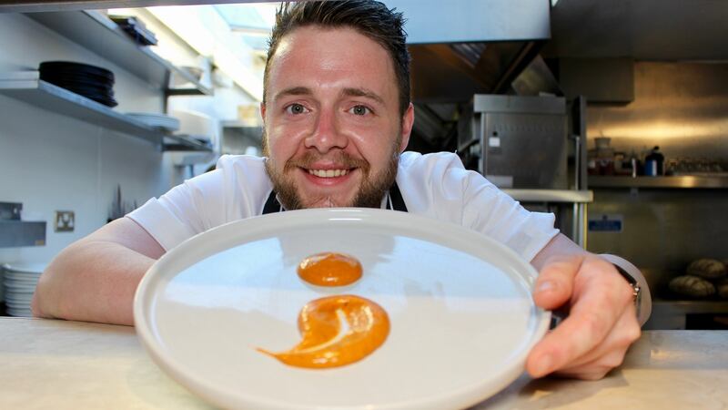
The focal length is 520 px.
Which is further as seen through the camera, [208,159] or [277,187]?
[208,159]

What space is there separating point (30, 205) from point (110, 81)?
68cm

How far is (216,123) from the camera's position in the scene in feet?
15.6

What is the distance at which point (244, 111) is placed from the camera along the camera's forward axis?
16.3 feet

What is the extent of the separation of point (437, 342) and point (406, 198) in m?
0.98

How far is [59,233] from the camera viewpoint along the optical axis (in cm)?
265

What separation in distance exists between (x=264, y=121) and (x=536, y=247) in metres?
0.81

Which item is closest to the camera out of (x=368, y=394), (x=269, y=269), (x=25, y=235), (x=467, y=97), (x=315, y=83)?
(x=368, y=394)

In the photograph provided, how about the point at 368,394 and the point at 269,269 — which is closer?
the point at 368,394

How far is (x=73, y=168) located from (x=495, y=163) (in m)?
2.58

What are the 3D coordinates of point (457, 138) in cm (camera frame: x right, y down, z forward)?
(104, -74, 583)

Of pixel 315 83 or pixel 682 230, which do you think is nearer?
pixel 315 83

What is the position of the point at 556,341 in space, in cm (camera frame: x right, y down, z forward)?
(18, 13, 50)

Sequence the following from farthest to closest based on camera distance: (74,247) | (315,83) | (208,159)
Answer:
(208,159), (315,83), (74,247)

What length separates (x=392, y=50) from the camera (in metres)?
1.44

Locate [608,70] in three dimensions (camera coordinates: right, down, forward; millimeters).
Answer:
(2017, -1108, 4309)

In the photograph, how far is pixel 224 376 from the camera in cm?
44

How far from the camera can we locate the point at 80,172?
284 centimetres

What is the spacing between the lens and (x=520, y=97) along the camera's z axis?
3.53 m

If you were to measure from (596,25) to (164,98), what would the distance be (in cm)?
312

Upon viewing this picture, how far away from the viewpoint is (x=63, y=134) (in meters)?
2.66

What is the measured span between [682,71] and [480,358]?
4898mm

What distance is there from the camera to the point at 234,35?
17.5 feet
